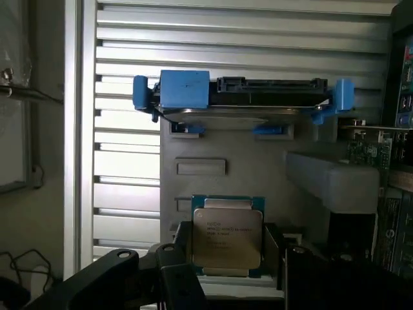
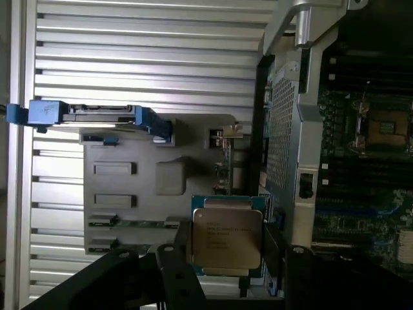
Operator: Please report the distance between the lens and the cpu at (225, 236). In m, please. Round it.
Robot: Estimated at 0.14 m.
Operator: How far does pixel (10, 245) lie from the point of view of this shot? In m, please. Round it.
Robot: Roughly 0.38 m from the viewpoint.
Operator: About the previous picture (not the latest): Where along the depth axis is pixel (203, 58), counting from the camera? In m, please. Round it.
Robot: Pixel (203, 58) sits about 0.29 m away.
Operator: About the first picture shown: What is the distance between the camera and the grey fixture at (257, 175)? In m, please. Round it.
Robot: Maybe 0.29 m.
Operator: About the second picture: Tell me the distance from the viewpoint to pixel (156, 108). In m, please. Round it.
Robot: About 0.37 m from the camera.
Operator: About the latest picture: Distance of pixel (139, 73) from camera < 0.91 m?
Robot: Yep.
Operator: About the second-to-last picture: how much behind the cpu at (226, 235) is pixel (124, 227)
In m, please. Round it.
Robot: 0.17 m farther.
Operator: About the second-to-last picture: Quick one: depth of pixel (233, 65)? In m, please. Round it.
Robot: Estimated at 0.29 m.
